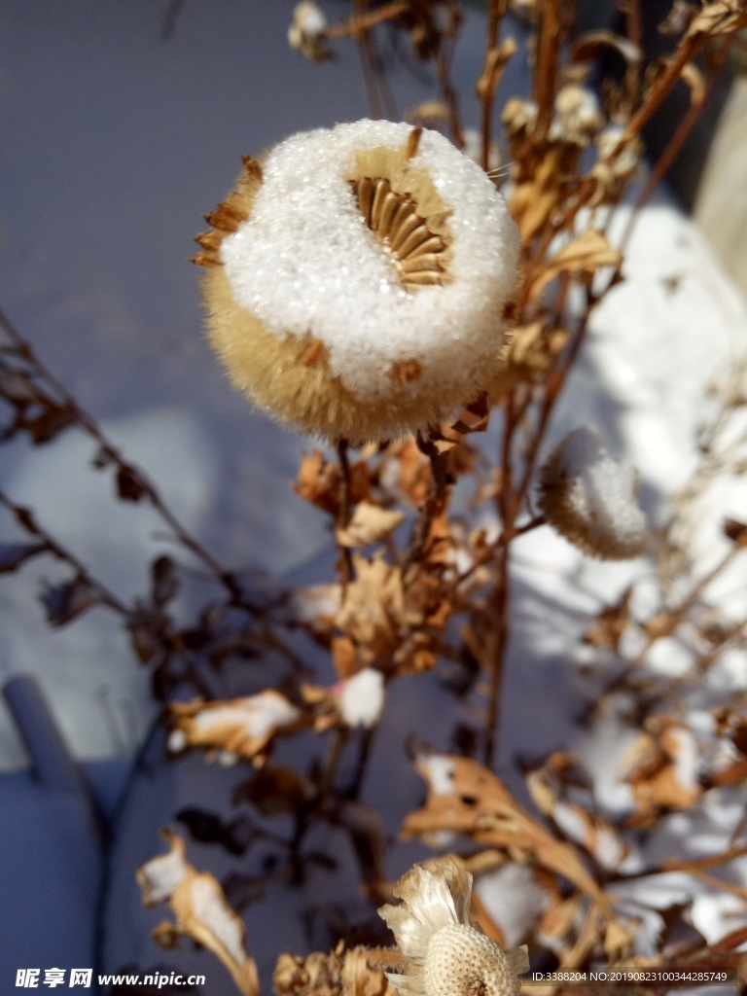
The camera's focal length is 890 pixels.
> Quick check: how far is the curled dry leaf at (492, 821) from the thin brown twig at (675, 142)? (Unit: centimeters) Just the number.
7.8
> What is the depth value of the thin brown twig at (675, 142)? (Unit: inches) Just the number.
3.8
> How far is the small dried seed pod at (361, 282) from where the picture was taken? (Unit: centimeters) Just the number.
5.4
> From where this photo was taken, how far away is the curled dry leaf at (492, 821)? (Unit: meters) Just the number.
0.099
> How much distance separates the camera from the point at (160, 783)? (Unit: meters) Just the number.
0.120
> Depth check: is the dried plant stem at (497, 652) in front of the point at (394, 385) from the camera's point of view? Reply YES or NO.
NO.
